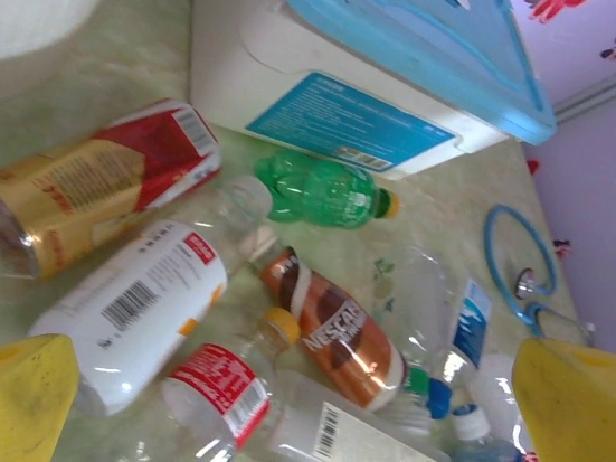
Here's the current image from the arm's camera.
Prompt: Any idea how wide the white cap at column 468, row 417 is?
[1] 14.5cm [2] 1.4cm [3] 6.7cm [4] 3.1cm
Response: [4] 3.1cm

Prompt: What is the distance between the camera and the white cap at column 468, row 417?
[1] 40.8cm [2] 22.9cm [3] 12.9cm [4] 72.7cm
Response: [1] 40.8cm

